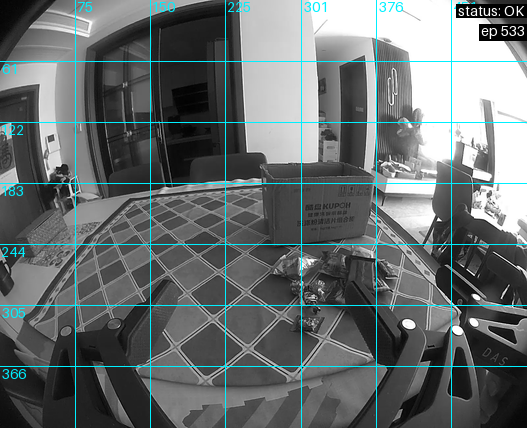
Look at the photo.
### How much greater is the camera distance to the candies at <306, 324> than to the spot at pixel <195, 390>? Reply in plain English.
Close to 7.7cm.

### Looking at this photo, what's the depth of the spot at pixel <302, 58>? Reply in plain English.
119.2cm, roughly.

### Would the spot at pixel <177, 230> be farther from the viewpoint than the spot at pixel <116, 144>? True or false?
false

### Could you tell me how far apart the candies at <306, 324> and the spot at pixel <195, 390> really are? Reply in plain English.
About 17.5cm, straight-line.

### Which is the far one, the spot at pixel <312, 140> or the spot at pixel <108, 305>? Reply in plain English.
The spot at pixel <312, 140>, it's more distant.

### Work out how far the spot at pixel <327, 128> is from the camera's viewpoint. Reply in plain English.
Roughly 362.8cm.

